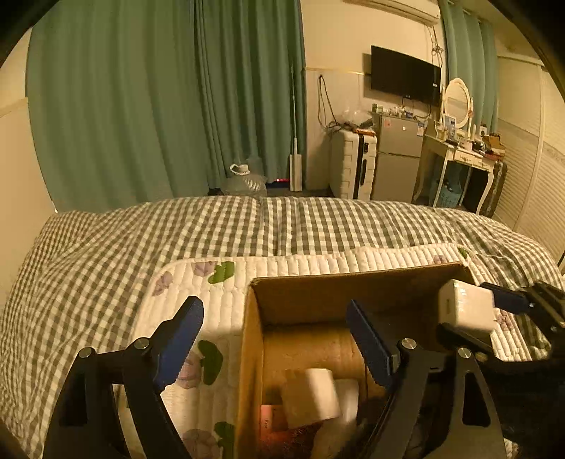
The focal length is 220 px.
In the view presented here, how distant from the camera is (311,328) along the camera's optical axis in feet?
0.79

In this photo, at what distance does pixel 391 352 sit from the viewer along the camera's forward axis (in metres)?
0.07

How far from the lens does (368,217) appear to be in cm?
37.8

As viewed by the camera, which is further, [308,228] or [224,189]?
[224,189]

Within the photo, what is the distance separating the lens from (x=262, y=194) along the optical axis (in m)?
1.47

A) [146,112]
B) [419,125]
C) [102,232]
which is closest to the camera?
[102,232]

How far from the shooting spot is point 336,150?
1578 millimetres

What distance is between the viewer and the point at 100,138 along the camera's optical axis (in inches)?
26.38

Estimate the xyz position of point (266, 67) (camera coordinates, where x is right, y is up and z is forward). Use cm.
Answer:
(-6.3, 151.8, 144.1)

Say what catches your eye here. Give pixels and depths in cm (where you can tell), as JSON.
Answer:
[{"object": "white square charger", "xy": [311, 395], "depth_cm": 15.4}, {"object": "open cardboard box", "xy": [353, 277], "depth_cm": 16.7}, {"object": "checked bedspread", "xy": [105, 254], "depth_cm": 28.5}, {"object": "quilted floral mat", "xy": [211, 282], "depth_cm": 28.5}, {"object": "water jug", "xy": [247, 180]}]

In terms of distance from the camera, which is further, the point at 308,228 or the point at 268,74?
the point at 268,74

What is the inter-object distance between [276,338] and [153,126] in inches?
51.97

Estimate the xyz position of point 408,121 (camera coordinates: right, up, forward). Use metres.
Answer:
(1.023, 0.914, 1.231)

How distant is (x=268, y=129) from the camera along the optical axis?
5.841 ft

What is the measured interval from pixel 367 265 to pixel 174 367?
0.916 ft

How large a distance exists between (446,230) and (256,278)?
1.329 ft

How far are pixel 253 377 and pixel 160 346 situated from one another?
110 millimetres

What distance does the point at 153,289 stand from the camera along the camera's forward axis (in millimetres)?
259
